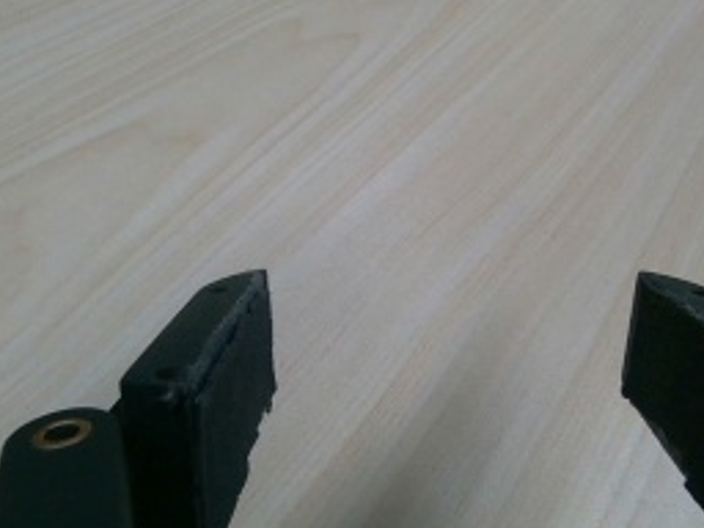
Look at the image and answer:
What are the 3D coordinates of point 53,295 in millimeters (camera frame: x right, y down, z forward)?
(-75, 8, 156)

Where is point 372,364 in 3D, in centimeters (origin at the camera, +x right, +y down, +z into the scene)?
(0.6, 2.6, 15.3)

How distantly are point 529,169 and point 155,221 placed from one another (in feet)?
0.396

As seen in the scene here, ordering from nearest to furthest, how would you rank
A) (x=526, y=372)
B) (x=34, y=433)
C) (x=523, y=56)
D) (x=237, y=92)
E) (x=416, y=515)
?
(x=34, y=433) → (x=416, y=515) → (x=526, y=372) → (x=237, y=92) → (x=523, y=56)

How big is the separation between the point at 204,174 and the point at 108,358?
0.063 m

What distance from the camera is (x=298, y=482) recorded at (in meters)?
0.135

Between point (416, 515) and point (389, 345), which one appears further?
point (389, 345)

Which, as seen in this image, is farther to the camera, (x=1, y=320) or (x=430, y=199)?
(x=430, y=199)

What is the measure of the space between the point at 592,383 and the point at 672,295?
0.077 metres

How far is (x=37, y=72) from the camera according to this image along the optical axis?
7.88 inches

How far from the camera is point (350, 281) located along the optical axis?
0.167 metres

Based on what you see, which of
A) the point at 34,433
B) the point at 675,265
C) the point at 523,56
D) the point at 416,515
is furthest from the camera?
the point at 523,56

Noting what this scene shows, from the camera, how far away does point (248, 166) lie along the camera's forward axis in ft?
0.614

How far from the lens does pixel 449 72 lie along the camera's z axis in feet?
0.736

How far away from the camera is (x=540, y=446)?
0.145 metres

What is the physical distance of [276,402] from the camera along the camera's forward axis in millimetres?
145

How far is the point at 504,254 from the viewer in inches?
7.02

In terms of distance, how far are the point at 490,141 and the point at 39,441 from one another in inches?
6.80

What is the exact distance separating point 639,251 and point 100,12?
0.205 metres

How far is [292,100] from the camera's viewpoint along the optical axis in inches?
8.11

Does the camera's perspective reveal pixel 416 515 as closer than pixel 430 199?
Yes

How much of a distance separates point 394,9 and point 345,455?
18.3cm

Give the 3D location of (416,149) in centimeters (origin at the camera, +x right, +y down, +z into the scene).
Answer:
(2.2, -3.8, 19.9)
